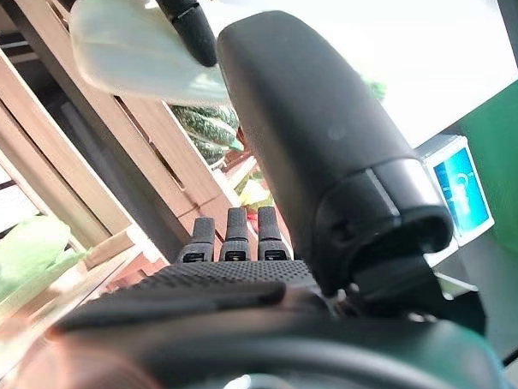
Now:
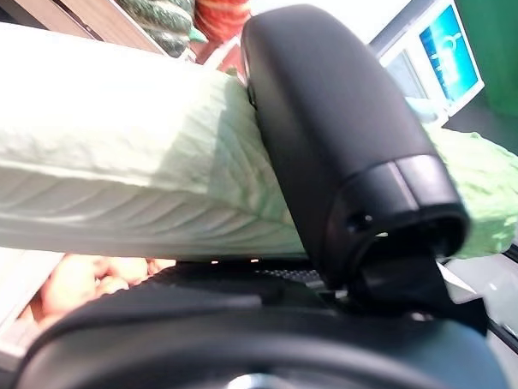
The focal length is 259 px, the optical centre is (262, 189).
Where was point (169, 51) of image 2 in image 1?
[207, 159]
